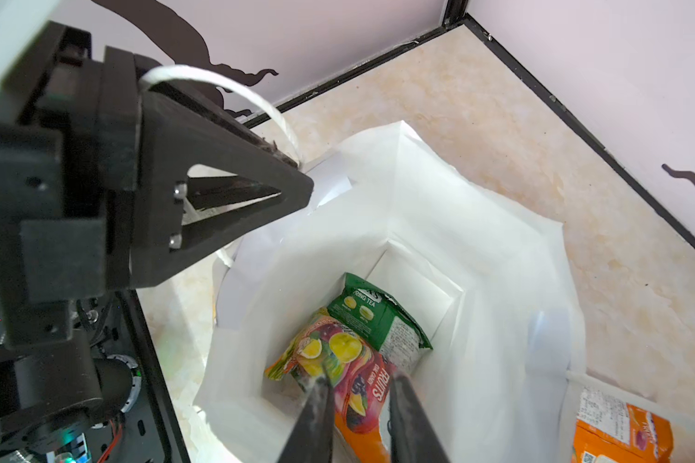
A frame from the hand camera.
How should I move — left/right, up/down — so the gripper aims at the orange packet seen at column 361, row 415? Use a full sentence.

In the wrist camera view, aligning the jaws with the orange packet seen at column 361, row 415 takes a move of 0.4 cm to the right and 16.3 cm down.

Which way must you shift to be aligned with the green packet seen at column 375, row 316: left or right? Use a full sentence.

The green packet seen at column 375, row 316 is positioned to the gripper's right.

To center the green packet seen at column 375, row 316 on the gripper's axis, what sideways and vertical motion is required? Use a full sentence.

The sideways and vertical offset from the gripper's axis to the green packet seen at column 375, row 316 is 2.3 cm to the right and 17.9 cm down.

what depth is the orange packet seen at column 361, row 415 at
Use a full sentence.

The image puts the orange packet seen at column 361, row 415 at a depth of 25.2 cm.

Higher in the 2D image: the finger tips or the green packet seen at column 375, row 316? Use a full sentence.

In the 2D image, the green packet seen at column 375, row 316 appears higher than the finger tips.

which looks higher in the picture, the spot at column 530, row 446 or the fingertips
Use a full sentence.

The fingertips are higher in the picture.

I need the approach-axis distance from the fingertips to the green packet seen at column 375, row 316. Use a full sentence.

To be level with the green packet seen at column 375, row 316, the gripper must still advance 21.5 cm.

